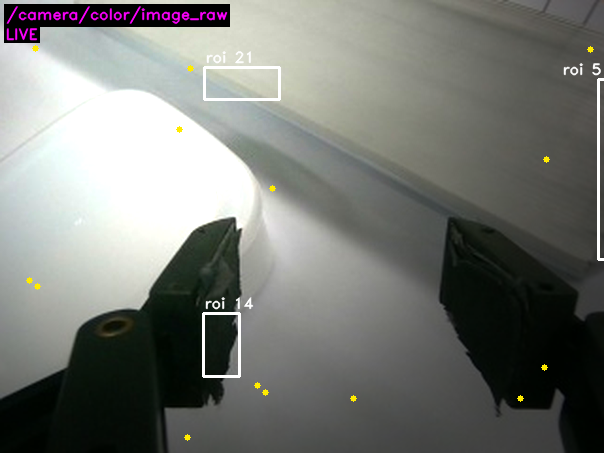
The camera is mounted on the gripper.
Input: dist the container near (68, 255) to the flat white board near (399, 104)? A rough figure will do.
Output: around 18 centimetres
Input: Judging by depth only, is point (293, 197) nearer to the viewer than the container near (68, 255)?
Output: no
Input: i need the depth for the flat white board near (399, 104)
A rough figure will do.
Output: around 24 centimetres
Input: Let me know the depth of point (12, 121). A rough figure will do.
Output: around 29 centimetres
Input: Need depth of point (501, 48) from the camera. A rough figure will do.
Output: around 25 centimetres
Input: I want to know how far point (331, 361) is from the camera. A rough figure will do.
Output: around 19 centimetres
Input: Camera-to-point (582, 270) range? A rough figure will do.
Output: around 18 centimetres
